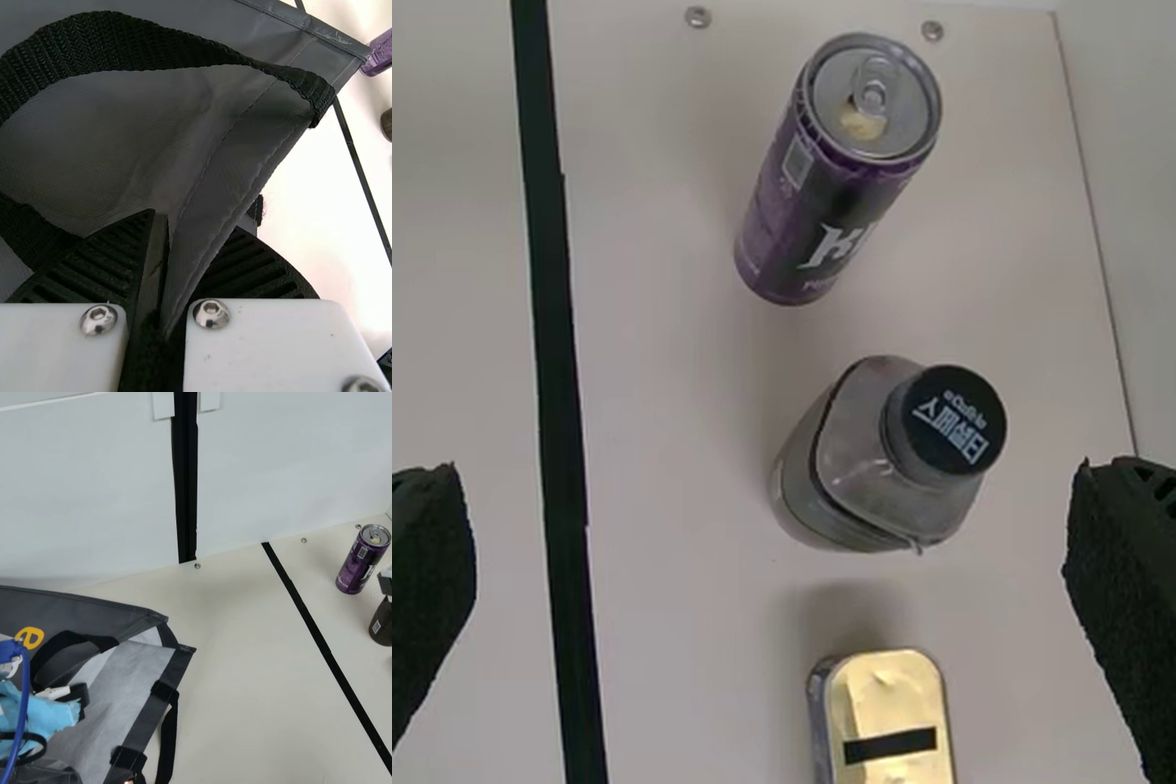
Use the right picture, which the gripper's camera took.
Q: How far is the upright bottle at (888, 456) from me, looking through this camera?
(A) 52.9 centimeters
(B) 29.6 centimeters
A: B
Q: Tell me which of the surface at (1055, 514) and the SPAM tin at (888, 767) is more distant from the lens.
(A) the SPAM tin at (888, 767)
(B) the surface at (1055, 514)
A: B
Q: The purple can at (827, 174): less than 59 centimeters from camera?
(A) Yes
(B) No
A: A
